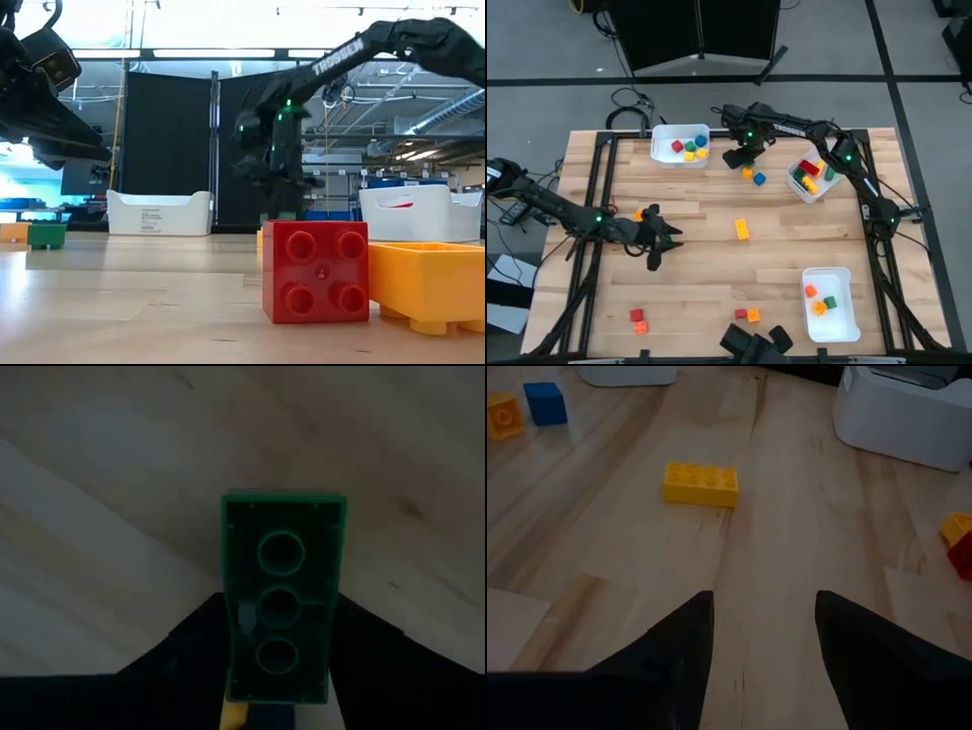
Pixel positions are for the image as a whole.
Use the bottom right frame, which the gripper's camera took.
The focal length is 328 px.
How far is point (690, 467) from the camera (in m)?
0.29
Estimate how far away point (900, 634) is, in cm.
7.4
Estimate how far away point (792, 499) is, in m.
0.32
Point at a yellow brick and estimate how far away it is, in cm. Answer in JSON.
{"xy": [702, 483], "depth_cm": 28.0}
